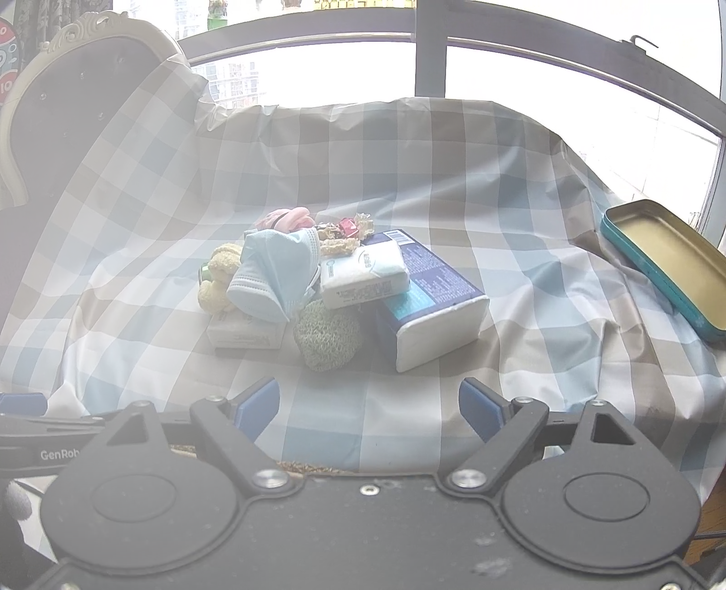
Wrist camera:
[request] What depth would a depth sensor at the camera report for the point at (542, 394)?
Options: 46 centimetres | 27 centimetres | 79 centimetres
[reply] 27 centimetres
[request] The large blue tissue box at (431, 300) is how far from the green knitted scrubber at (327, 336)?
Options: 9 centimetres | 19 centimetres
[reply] 9 centimetres
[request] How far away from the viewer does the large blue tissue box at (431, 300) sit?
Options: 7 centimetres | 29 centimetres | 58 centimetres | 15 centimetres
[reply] 29 centimetres
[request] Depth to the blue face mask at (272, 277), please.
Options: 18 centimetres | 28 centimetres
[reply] 28 centimetres
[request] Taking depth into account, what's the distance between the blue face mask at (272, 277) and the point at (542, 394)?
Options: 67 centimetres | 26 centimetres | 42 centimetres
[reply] 26 centimetres
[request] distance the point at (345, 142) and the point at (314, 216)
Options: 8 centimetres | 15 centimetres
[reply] 15 centimetres
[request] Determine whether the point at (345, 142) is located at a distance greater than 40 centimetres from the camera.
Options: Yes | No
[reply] Yes
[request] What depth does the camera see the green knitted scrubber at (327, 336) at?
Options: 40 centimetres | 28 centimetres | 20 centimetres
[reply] 28 centimetres
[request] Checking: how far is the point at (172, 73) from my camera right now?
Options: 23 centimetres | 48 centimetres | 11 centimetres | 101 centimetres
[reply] 48 centimetres
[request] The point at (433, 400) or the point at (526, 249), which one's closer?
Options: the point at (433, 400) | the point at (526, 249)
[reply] the point at (433, 400)
